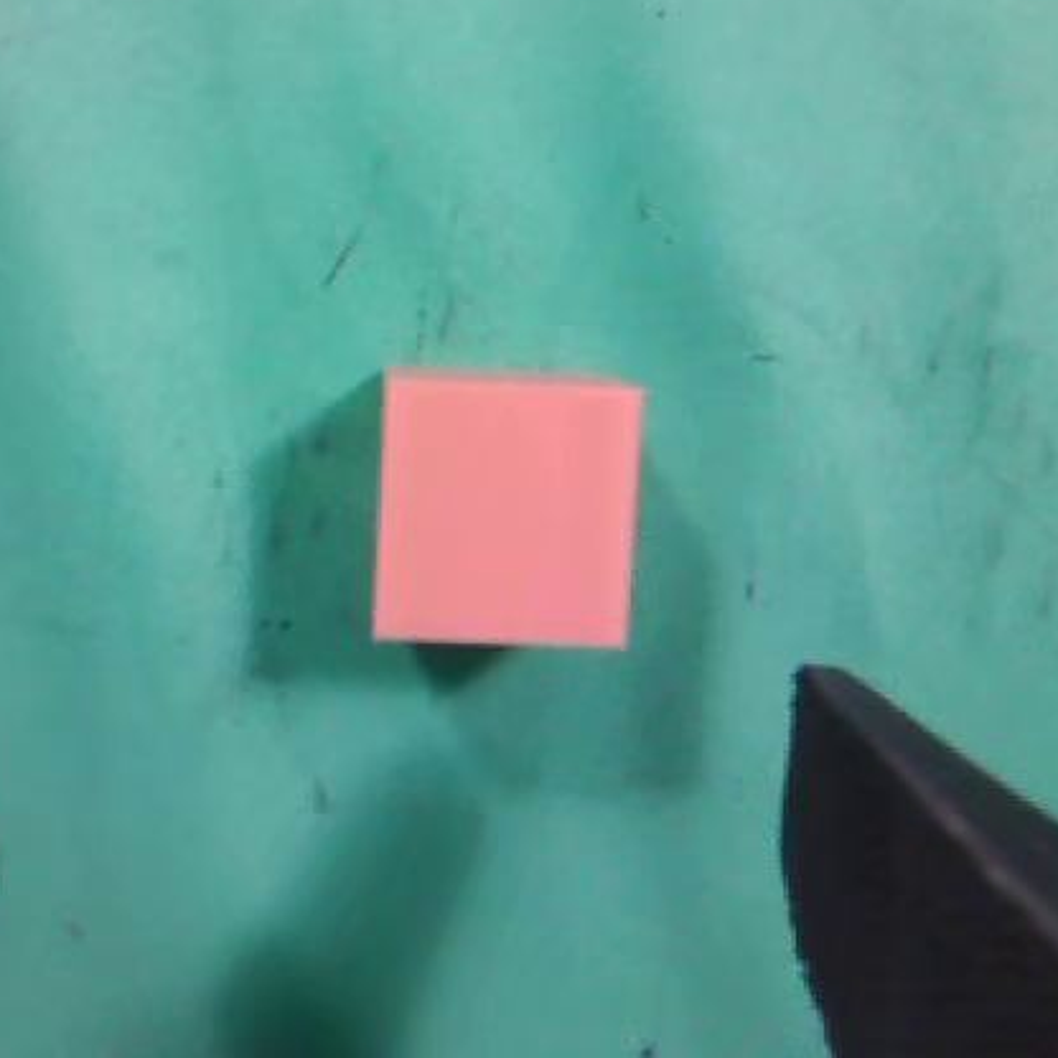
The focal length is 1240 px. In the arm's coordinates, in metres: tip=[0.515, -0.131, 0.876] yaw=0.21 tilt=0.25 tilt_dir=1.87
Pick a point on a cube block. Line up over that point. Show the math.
Cube block: pixel (507, 509)
Going straight down, the gripper lands at: (370, 571)
Gap right in the image ~ 0.016 m
Gap up in the image ~ 0.008 m
Image right, in the arm's axes = (cos(yaw), sin(yaw)) = (cos(0.21), sin(0.21)) = (0.978, 0.208)
Image up, in the arm's axes = (-sin(yaw), cos(yaw)) = (-0.208, 0.978)
Move = gap right * image right + gap up * image up = 0.016 * (0.978, 0.208) + 0.008 * (-0.208, 0.978) = (0.014, 0.011) m
Goal = tip + move = (0.515, -0.131) + (0.014, 0.011) = (0.529, -0.120) m
Distance to move = sqrt(0.014**2 + 0.011**2) = 0.018 m
Lined up to begin with (within 0.02 m)? 0.018 < 0.02, so yes
